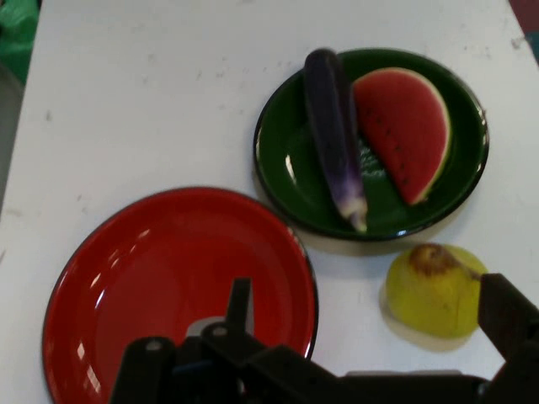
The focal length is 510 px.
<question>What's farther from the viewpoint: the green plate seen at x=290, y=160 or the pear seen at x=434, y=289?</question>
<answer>The green plate</answer>
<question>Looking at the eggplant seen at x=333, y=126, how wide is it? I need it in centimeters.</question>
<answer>4.2 centimeters</answer>
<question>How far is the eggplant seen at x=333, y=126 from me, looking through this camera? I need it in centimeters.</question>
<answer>49.3 centimeters</answer>
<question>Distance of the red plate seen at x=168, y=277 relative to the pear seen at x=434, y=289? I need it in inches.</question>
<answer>9.8 inches</answer>
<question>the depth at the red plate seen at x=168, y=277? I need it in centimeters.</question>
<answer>49.1 centimeters</answer>
